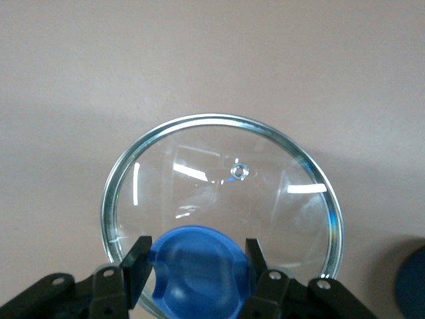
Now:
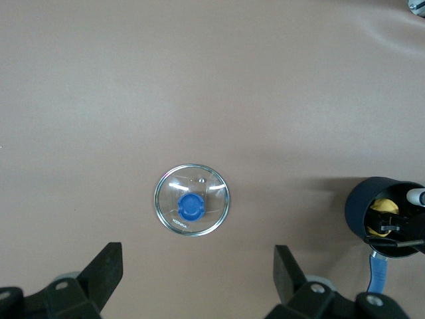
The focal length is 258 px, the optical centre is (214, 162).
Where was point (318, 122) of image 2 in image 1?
[370, 148]
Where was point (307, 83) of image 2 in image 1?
[361, 87]
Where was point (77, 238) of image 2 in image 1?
[14, 266]
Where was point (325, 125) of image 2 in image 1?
[380, 154]
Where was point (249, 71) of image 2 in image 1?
[273, 61]
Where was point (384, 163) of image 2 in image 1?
out of view
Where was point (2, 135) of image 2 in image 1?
out of view
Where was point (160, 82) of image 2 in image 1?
[142, 66]
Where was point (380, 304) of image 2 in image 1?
on the gripper
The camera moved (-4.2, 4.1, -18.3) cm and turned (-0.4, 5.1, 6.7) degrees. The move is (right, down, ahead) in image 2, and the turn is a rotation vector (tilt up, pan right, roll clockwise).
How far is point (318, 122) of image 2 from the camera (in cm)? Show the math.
Match in image 1: (370, 148)
Lens distortion: small
Corrected for the turn = (370, 148) rotated by (0.4, -5.1, -6.7) degrees = (338, 131)
Shift in x = 338 - 318 = 20 px
Pixels from centre = 338 - 214 = 124 px
Depth = (focal length * move right - pixels from centre * move ahead) / shift = (258 * (-4.2) - 124 * (-18.3)) / 20 = (-1083.6 - (-2269.2)) / 20 = 1185.6 / 20 = 59.3 cm
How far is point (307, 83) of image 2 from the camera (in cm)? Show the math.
Match in image 1: (361, 87)
Lens distortion: small
Corrected for the turn = (361, 87) rotated by (0.4, -5.1, -6.7) degrees = (323, 74)
Shift in x = 323 - 307 = 16 px
Pixels from centre = 323 - 214 = 109 px
Depth = (focal length * move right - pixels from centre * move ahead) / shift = (258 * (-4.2) - 109 * (-18.3)) / 16 = (-1083.6 - (-1994.7)) / 16 = 911.1 / 16 = 56.9 cm
